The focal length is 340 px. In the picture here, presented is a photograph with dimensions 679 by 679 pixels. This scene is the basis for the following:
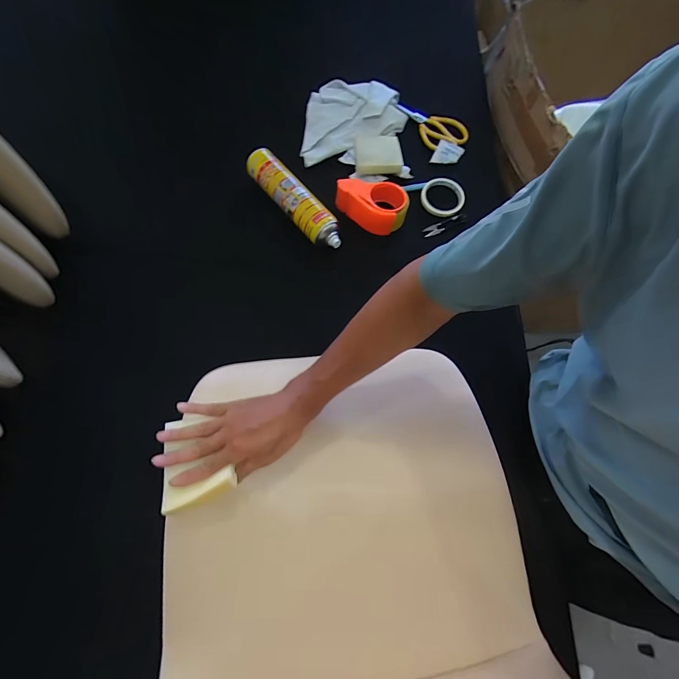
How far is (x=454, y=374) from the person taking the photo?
53.3 centimetres

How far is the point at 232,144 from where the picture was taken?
786mm

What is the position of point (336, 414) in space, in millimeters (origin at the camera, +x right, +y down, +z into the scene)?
(-5, 111, 499)

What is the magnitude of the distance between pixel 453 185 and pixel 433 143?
137 millimetres

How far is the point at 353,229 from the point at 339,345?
36.0 centimetres

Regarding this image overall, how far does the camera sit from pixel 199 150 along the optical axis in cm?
78.9

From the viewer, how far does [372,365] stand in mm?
438

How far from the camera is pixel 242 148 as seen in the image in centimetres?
80.6

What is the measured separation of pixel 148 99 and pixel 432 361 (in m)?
0.739

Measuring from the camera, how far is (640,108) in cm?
19.7

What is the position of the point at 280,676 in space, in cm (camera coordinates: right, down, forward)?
(-7.1, 40.1, 40.1)

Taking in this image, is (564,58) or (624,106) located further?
(564,58)

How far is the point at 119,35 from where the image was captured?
575mm

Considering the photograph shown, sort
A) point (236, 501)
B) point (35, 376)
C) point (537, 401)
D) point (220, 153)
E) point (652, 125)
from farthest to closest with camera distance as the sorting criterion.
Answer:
point (220, 153) > point (35, 376) > point (537, 401) > point (236, 501) > point (652, 125)

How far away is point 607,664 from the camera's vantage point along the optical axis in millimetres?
1233

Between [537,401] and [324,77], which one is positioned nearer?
[537,401]

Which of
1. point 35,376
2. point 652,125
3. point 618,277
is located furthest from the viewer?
point 35,376

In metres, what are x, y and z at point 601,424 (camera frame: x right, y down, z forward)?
(0.258, 0.084, 0.332)

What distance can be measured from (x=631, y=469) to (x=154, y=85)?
3.001ft

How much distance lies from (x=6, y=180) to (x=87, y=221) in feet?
0.383

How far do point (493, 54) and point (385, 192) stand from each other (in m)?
1.742

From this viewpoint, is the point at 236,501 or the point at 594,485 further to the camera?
the point at 236,501

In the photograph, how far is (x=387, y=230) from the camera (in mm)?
702
